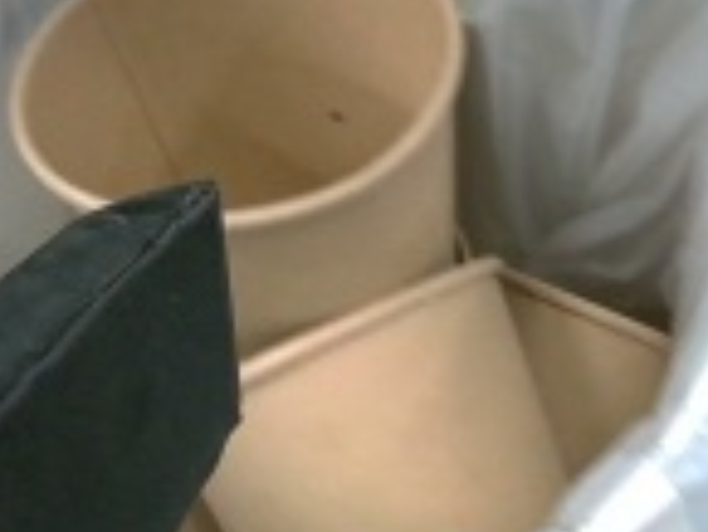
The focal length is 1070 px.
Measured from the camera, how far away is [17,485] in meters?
0.070

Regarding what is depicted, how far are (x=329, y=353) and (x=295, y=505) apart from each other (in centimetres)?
2.8

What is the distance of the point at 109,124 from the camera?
0.211 metres

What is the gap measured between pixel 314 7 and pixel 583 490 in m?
0.116

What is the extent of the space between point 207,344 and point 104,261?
14 millimetres

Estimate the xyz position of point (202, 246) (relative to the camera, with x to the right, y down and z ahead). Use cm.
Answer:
(-1.2, -0.2, 9.4)

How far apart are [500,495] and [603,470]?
0.203ft

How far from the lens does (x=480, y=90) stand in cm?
27.3

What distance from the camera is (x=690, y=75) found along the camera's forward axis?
0.744 ft

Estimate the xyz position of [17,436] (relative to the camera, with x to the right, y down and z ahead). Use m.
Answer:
(-0.019, 0.010, 0.071)

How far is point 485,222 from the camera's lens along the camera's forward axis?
30.9cm

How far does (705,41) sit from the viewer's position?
22.0 centimetres

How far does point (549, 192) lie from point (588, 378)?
71mm

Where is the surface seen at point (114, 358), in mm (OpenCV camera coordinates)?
(-16, 6, 81)

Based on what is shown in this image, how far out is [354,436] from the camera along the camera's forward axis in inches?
7.41

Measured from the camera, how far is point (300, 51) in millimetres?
221

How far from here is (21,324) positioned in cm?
7.7

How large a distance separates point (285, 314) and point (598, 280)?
0.458 feet
